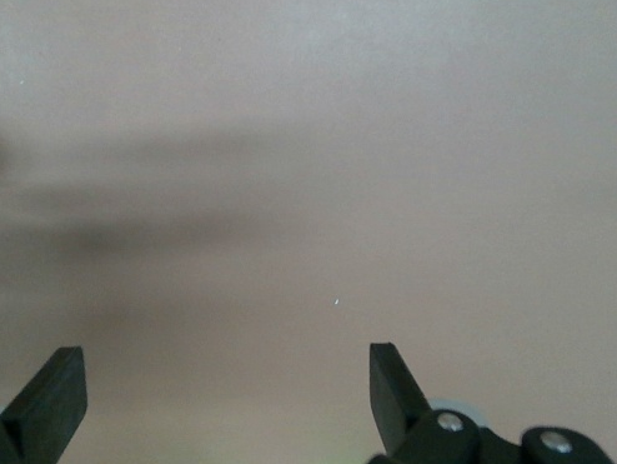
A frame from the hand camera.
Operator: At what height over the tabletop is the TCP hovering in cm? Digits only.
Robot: 38.8
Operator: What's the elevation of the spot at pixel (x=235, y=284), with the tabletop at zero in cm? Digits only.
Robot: 0.0
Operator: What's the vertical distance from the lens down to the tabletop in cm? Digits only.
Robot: 53.3
